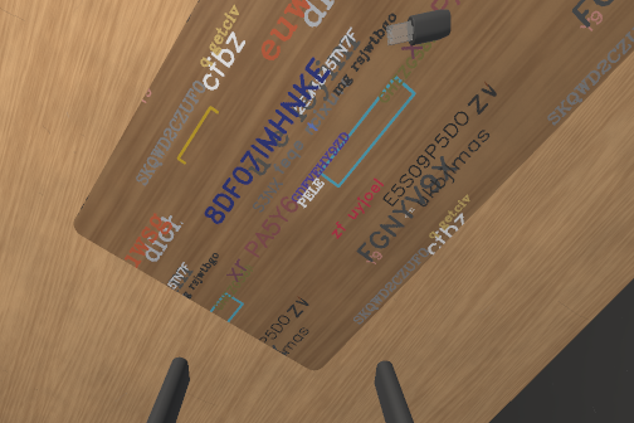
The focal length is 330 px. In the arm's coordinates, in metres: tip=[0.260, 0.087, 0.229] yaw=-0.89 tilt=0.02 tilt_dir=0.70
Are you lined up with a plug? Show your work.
Plug: at (420, 28)
Going straight down, the gripper lands at: (285, 206)
Gap right in the picture ≈ 0.085 m
Gap up in the picture ≈ 0.129 m
Picture right, in the arm's axes = (cos(yaw), sin(yaw)) = (cos(-0.89), sin(-0.89)) = (0.629, -0.777)
Picture up, in the arm's axes = (-sin(yaw), cos(yaw)) = (0.777, 0.629)
Move = gap right × picture right + gap up × picture up = 0.085 × (0.629, -0.777) + 0.129 × (0.777, 0.629) = (0.154, 0.015) m
New position = tip + move = (0.260, 0.087) + (0.154, 0.015) = (0.414, 0.102) m
Length of the move = √(0.154² + 0.015²) = 0.155 m
Lined up (within 0.02 m)? 0.155 ≥ 0.02, so no
